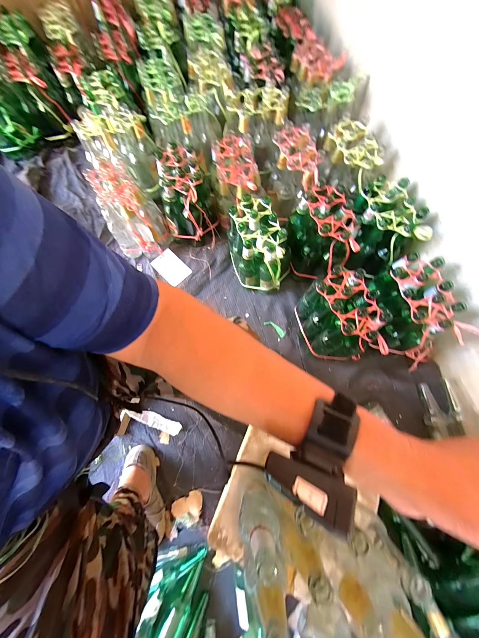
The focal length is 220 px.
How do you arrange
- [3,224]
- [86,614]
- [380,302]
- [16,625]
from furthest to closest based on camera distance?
[380,302]
[86,614]
[16,625]
[3,224]

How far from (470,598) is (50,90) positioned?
2081mm

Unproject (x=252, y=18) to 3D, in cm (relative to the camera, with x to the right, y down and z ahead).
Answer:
(5.3, -120.1, 88.7)

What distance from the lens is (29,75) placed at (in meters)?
0.826

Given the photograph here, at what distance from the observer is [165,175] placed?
748mm

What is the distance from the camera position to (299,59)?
0.902m

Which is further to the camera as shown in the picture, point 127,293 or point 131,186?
point 131,186

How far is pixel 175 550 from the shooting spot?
0.632m

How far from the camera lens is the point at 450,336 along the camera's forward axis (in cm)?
69.6

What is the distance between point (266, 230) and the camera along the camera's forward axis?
693 millimetres

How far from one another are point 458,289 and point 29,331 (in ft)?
3.017

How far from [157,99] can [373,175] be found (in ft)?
2.709

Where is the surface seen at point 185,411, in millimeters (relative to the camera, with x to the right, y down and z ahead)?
(-190, 324, 764)

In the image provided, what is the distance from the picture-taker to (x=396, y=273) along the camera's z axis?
62.2cm

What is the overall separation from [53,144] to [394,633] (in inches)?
69.49

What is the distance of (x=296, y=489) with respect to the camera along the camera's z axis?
16.8 cm

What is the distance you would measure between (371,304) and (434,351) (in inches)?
13.70

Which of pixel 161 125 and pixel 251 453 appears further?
pixel 161 125

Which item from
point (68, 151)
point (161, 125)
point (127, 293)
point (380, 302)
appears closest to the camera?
point (127, 293)

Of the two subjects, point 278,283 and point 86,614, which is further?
point 278,283

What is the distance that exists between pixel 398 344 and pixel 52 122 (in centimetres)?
162.4

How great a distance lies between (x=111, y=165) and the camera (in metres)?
0.767

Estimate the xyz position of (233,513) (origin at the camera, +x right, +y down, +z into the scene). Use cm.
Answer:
(-1.2, 42.2, 47.2)
